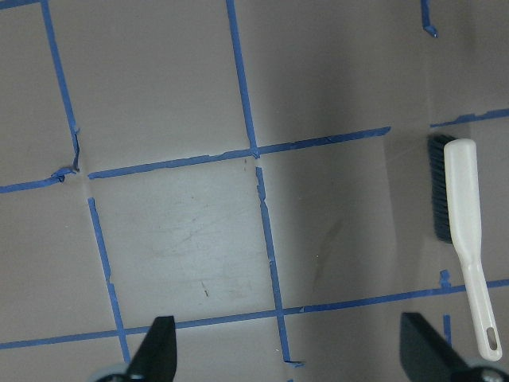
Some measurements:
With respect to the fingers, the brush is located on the right.
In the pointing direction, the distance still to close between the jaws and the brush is 296 mm.
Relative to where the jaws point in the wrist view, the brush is 67 mm up.
